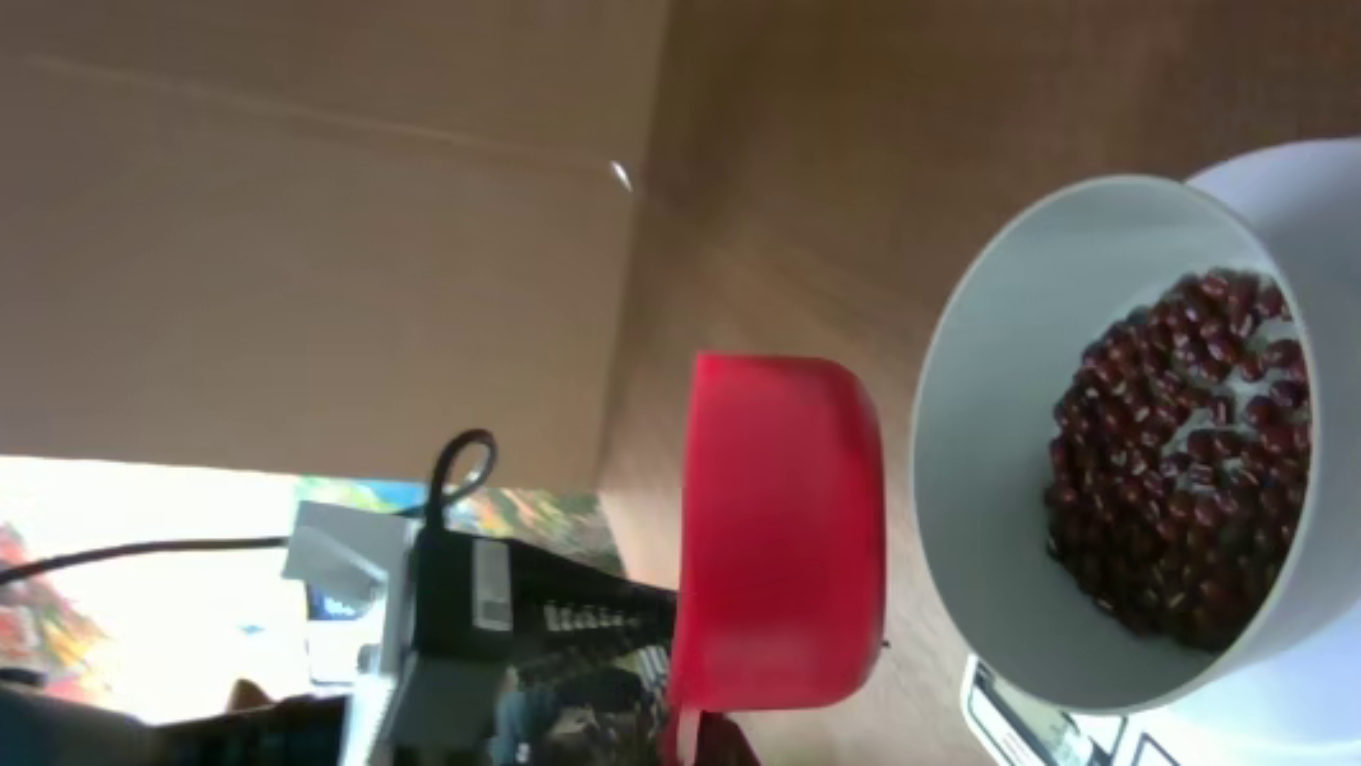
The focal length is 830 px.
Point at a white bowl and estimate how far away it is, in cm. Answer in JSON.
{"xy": [1101, 243], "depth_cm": 20.8}
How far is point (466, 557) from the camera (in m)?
0.211
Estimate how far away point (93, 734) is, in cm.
19.0
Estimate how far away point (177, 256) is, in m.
0.860
